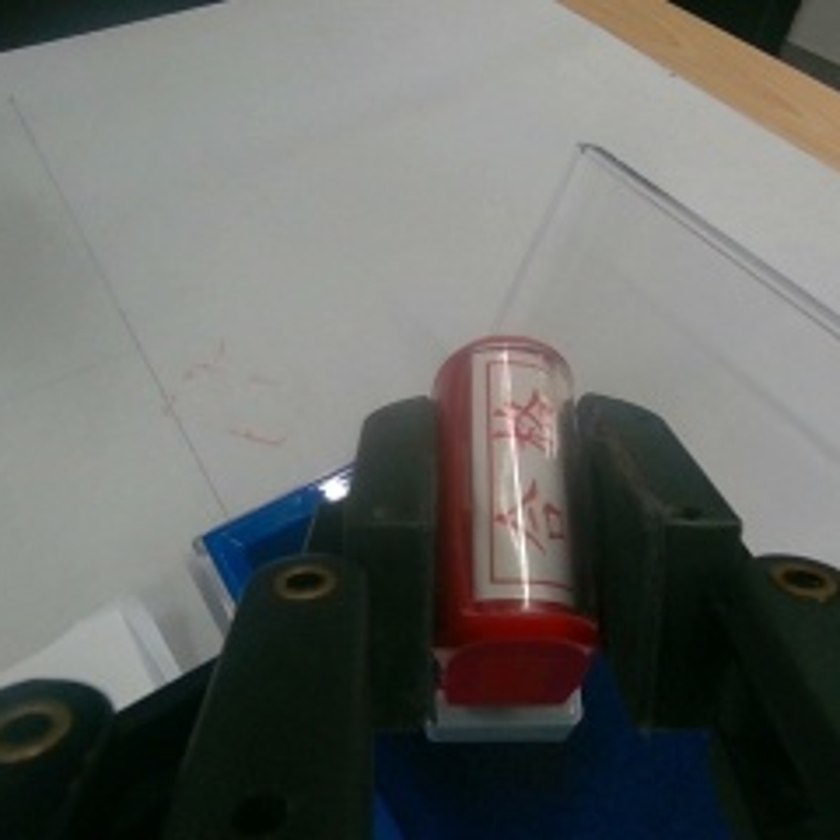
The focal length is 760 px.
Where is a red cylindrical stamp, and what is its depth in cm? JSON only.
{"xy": [516, 628], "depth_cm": 8.2}
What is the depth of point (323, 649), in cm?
6.2
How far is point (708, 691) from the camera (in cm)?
7.7
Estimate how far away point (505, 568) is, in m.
0.085
